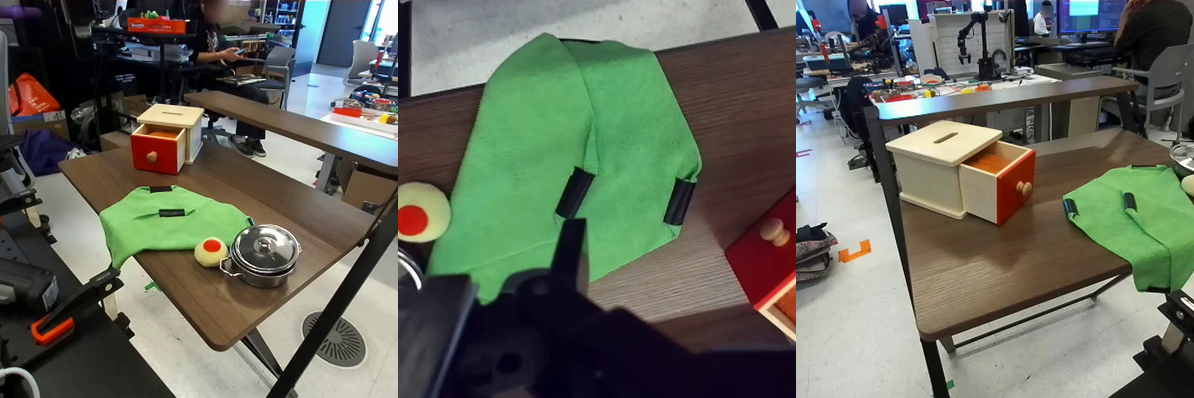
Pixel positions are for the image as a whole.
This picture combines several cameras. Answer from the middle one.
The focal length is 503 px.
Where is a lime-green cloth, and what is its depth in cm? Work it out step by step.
Pixel: (551, 145)
Opposite edges: (467, 145), (666, 209)
Size in the image = √((666 - 467)² + (209 - 145)²) = 209 px
Actual size ≈ 19.2 cm
Distance from the camera = focal length × actual size / size in the image = 503 × 19.2 / 209 = 46.2 cm
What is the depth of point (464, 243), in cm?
46.9
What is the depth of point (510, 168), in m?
0.45
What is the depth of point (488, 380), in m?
0.10
